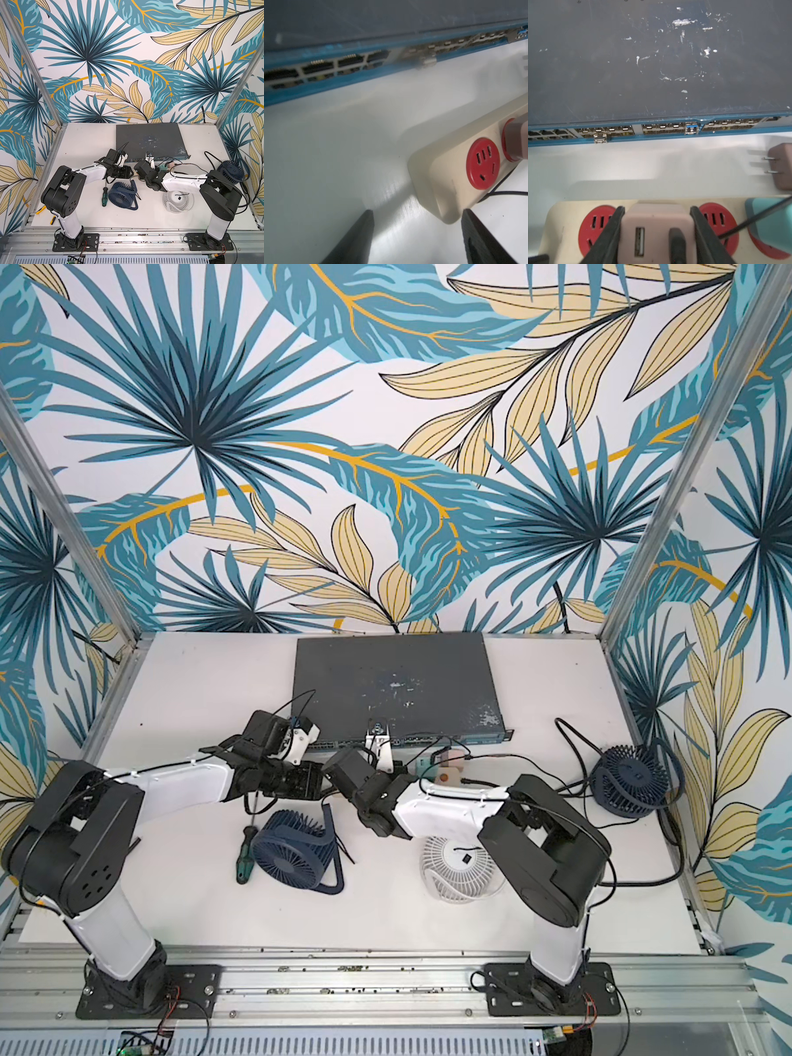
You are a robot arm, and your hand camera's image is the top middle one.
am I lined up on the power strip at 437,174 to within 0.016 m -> no
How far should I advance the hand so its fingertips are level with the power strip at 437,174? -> about 0.9 cm
